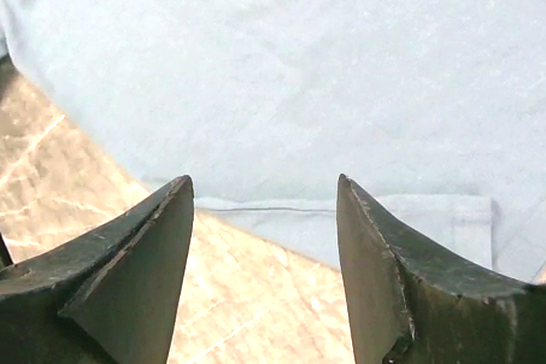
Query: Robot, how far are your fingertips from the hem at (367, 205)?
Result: The hem at (367, 205) is 43 millimeters away.
